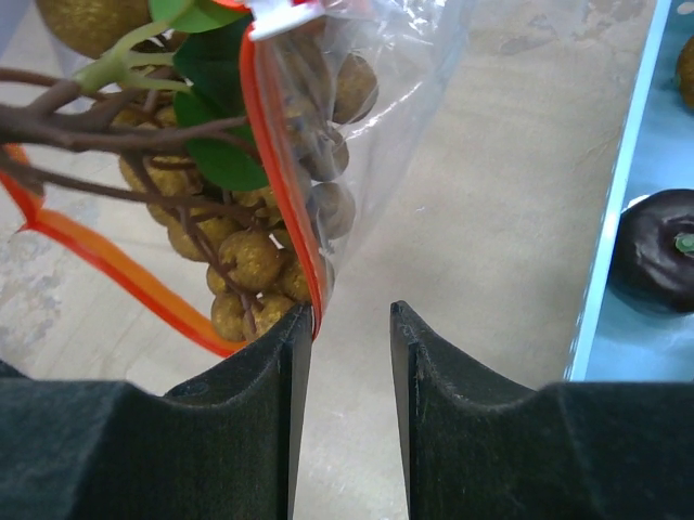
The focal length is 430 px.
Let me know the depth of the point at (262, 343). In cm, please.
Its depth is about 10.2 centimeters.
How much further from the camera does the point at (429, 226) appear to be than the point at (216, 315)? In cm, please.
Depth difference is 11.3 centimeters.
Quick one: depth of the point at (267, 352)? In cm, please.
Estimated at 9.7 centimeters.
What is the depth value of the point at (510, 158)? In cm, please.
27.8 centimeters or so.
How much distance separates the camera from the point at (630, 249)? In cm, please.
It's 20.1 centimeters away.
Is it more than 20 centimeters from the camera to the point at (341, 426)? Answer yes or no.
yes
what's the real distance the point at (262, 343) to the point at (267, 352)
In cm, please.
Straight line: 0.6 centimeters.
